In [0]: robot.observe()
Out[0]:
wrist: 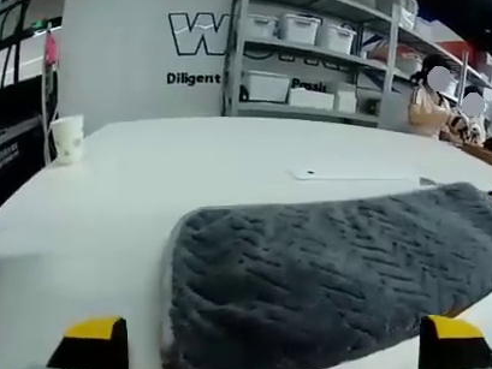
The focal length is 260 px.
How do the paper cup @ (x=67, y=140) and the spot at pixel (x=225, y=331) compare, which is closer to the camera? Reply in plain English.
Comparing the paper cup @ (x=67, y=140) and the spot at pixel (x=225, y=331), the smaller distance from the camera belongs to the spot at pixel (x=225, y=331).
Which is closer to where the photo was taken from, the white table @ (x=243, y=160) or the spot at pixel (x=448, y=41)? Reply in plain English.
Comparing how far the white table @ (x=243, y=160) and the spot at pixel (x=448, y=41) are from the camera, the nearer is the white table @ (x=243, y=160).
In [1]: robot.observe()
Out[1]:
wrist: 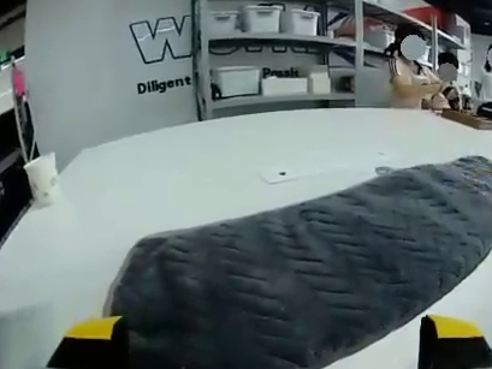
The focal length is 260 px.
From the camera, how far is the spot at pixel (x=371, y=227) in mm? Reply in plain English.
From where the picture was taken, the spot at pixel (x=371, y=227) is about 222 mm away.
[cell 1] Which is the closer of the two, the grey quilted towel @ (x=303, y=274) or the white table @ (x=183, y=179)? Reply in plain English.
Between the grey quilted towel @ (x=303, y=274) and the white table @ (x=183, y=179), the one more in the foreground is the grey quilted towel.
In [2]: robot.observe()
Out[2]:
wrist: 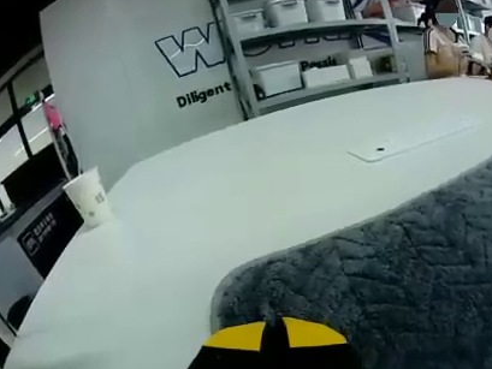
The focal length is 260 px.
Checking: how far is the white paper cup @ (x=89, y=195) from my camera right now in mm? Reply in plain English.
Seen from the camera, the white paper cup @ (x=89, y=195) lies at a depth of 357 mm.
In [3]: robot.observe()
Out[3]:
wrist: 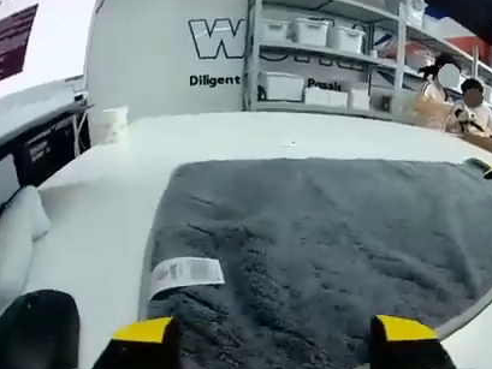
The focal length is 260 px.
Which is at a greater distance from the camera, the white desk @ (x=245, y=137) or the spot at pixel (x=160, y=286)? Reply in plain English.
Given the white desk @ (x=245, y=137) and the spot at pixel (x=160, y=286), the farther one from the lens is the white desk @ (x=245, y=137).
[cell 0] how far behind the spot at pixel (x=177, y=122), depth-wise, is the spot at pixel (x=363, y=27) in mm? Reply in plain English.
From the viewpoint, the spot at pixel (x=363, y=27) is farther than the spot at pixel (x=177, y=122) by approximately 1642 mm.
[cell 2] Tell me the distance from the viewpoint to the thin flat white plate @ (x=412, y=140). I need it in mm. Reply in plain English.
The thin flat white plate @ (x=412, y=140) has a depth from the camera of 286 mm.
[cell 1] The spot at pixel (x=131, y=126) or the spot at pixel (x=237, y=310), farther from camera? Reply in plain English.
Between the spot at pixel (x=237, y=310) and the spot at pixel (x=131, y=126), the one that lies farther from the camera is the spot at pixel (x=131, y=126).
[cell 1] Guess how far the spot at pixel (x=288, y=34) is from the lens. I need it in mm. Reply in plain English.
The estimated depth of the spot at pixel (x=288, y=34) from the camera is 1842 mm.
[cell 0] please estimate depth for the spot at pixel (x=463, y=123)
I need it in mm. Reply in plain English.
The distance from the camera to the spot at pixel (x=463, y=123) is 1045 mm.
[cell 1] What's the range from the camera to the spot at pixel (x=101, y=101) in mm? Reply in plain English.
The camera sees the spot at pixel (x=101, y=101) at a depth of 2078 mm.
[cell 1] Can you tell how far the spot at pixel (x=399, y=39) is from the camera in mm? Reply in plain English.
The spot at pixel (x=399, y=39) has a depth from the camera of 1301 mm.
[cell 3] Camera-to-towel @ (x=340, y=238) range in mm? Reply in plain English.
The camera is separated from the towel @ (x=340, y=238) by 204 mm.
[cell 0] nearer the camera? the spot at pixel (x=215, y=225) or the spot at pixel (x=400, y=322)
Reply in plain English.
Comparing the spot at pixel (x=215, y=225) with the spot at pixel (x=400, y=322), the nearer to the camera is the spot at pixel (x=400, y=322).
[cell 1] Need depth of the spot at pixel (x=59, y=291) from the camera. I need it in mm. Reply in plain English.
In camera coordinates, the spot at pixel (x=59, y=291) has a depth of 186 mm.
